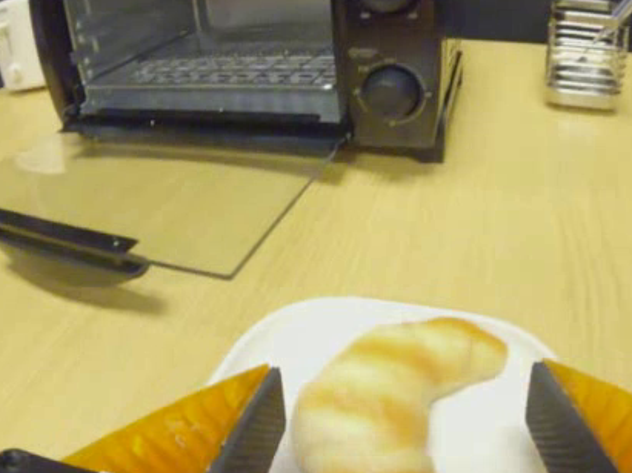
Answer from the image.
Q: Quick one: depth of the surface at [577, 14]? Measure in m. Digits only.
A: 0.353
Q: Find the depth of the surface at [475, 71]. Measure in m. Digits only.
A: 0.482
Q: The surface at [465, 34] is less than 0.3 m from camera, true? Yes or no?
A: no
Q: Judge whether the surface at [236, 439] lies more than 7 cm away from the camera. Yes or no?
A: yes
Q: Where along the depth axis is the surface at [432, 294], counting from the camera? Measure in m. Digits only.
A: 0.228
